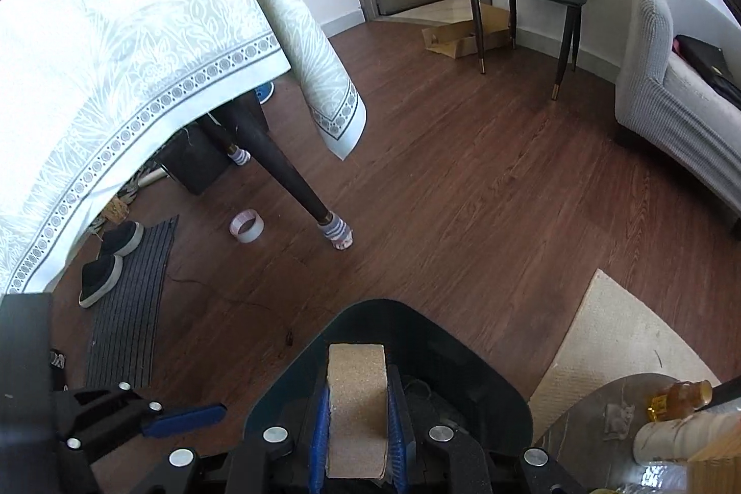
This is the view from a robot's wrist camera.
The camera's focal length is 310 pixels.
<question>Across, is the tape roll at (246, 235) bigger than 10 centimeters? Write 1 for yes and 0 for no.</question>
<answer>0</answer>
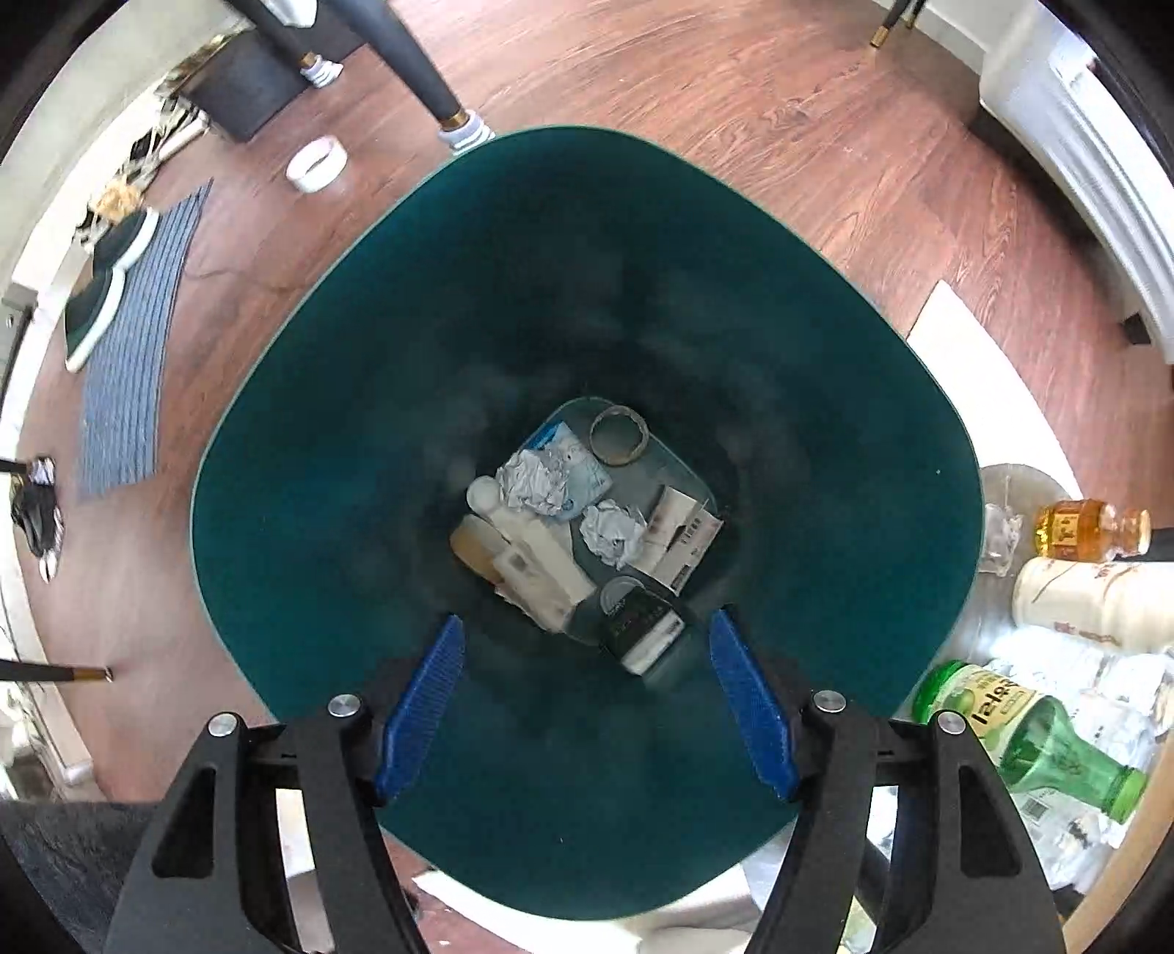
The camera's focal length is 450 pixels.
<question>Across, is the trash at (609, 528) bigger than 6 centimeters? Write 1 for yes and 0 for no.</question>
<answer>0</answer>
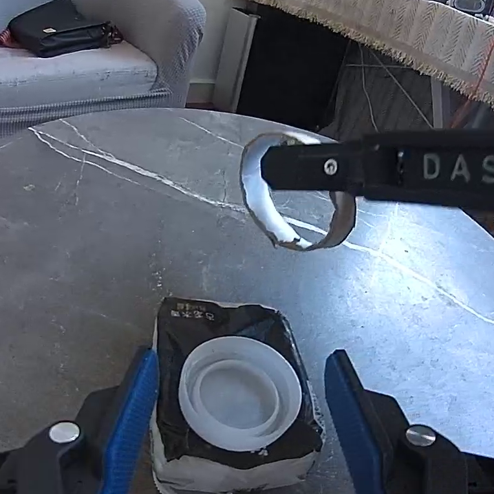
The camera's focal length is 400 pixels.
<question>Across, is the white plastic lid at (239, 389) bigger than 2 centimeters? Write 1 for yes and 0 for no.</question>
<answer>1</answer>
